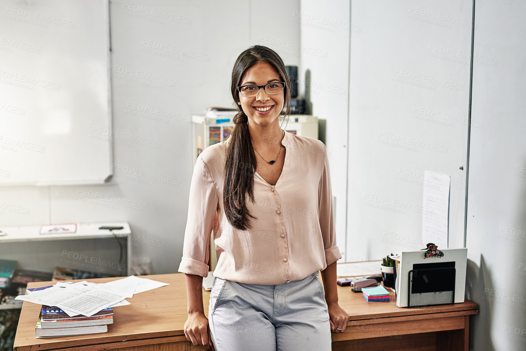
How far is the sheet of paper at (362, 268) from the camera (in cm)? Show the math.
Endpoints: (336, 270), (380, 267)
Physical size ≈ 21.1 cm
Apparent size = √((380 − 336)² + (270 − 267)²) = 44 px
Focal length ≈ 440 px
Distance = focal length × physical size ÷ apparent size = 440 × 21.1 ÷ 44 = 211.0 cm
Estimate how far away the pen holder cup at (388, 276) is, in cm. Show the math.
Endpoints: (386, 266), (388, 287)
Physical size ≈ 8.8 cm
Apparent size = √((388 − 386)² + (287 − 266)²) = 21 px
Distance = focal length × physical size ÷ apparent size = 440 × 8.8 ÷ 21 = 184.4 cm
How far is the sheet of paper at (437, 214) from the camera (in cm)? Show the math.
Endpoints: (438, 173), (436, 245)
Physical size ≈ 30.7 cm
Apparent size = √((438 − 436)² + (245 − 173)²) = 72 px
Distance = focal length × physical size ÷ apparent size = 440 × 30.7 ÷ 72 = 187.6 cm
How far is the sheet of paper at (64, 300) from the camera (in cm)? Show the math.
Endpoints: (16, 298), (126, 296)
Physical size ≈ 38.3 cm
Apparent size = √((126 − 16)² + (298 − 296)²) = 110 px
Distance = focal length × physical size ÷ apparent size = 440 × 38.3 ÷ 110 = 153.2 cm
